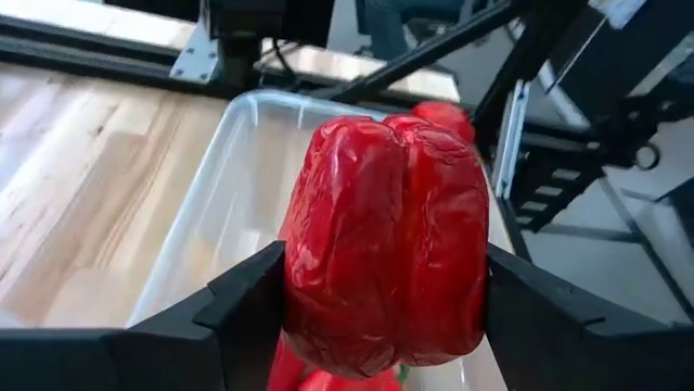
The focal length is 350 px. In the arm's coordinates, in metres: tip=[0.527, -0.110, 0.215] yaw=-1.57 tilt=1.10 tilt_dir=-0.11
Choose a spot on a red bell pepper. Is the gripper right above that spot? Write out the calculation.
Red bell pepper: at (385, 244)
Spot straight below the gripper: (381, 259)
Offset right in the image ~ -0.005 m
Offset up in the image ~ -0.008 m, after correcting for the viewing angle (in raw pixels, the point is above the landing spot)
Image right, in the arm's axes = (cos(yaw), sin(yaw)) = (cos(-1.57), sin(-1.57)) = (0.001, -1.000)
Image up, in the arm's axes = (-sin(yaw), cos(yaw)) = (1.000, 0.001)
Move = offset right * image right + offset up * image up = -0.005 * (0.001, -1.000) + (-0.008) * (1.000, 0.001) = (-0.008, 0.005) m
New position = tip + move = (0.527, -0.110) + (-0.008, 0.005) = (0.519, -0.105) m
Length of the move = sqrt((-0.008)**2 + 0.005**2) = 0.009 m
Lined up (within 0.02 m)? 0.009 < 0.02, so yes
